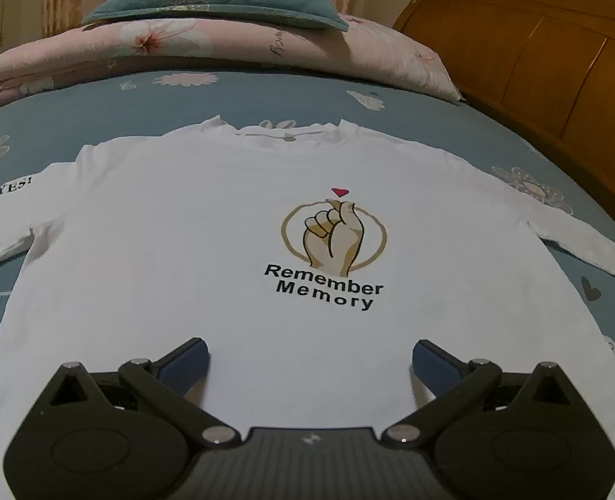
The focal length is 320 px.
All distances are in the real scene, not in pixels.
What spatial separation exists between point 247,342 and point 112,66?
33.72 inches

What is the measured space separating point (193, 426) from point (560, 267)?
35.7cm

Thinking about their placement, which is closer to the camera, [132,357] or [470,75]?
[132,357]

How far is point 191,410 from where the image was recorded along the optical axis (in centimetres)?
6.7

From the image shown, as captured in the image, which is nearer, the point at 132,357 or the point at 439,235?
the point at 132,357

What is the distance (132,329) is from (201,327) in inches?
1.55

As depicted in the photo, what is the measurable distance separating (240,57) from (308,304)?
733 millimetres

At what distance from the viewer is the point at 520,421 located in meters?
0.052

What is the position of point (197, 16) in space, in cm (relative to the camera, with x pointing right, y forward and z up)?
(-27.9, 60.4, 60.0)

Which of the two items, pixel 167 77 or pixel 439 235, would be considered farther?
pixel 167 77

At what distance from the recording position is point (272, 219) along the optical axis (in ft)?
0.769

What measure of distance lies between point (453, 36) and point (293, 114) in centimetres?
102.4

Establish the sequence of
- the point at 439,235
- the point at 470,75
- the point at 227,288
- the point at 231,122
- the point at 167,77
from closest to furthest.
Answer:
1. the point at 227,288
2. the point at 439,235
3. the point at 231,122
4. the point at 167,77
5. the point at 470,75

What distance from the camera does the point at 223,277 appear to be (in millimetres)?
186

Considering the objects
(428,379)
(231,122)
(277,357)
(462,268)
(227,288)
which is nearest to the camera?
(428,379)

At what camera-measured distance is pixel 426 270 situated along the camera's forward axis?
214 millimetres

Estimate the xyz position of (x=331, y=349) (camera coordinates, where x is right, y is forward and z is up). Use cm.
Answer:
(1.3, 15.8, -5.2)

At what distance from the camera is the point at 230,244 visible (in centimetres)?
20.8

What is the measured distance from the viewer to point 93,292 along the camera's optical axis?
0.157m

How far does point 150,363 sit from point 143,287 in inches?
3.39

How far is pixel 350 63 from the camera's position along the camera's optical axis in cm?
72.9

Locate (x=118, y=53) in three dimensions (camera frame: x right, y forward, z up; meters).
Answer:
(-0.478, 0.577, 0.507)

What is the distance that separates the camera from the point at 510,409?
2.27 inches
